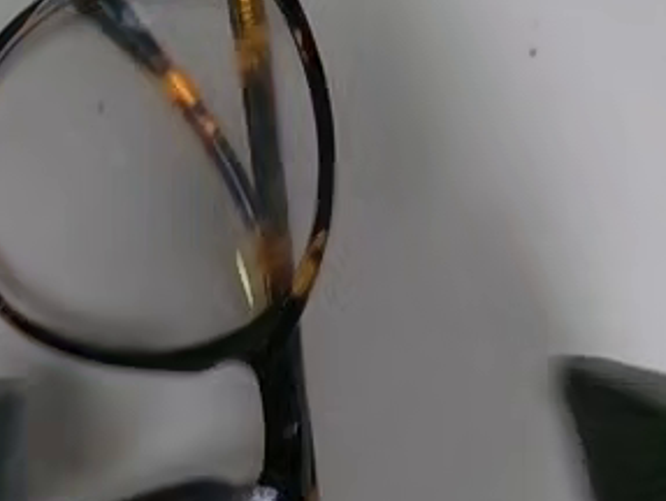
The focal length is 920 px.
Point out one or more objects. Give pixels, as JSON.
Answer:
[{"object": "glasses", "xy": [279, 420]}]

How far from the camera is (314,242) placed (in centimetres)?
13.6

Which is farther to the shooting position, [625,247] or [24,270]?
[625,247]

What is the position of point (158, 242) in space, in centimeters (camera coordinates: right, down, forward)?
(-2.4, -0.1, 12.5)

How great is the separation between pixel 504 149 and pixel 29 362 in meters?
0.086

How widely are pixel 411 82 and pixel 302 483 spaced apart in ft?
0.218

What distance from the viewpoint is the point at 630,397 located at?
0.304 feet

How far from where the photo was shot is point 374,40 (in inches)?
5.91

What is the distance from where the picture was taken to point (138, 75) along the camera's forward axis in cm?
13.0

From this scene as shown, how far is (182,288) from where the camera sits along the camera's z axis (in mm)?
125

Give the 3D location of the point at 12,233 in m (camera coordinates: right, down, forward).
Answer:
(-0.041, -0.002, 0.116)

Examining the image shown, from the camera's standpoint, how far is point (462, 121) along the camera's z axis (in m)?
0.155

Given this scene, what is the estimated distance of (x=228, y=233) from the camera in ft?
0.428

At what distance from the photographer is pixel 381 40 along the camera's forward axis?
151 millimetres

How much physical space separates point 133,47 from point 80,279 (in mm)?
35

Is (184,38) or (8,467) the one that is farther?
(184,38)

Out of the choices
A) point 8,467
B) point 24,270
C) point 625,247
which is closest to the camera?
point 8,467

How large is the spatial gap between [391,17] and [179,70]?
0.039m
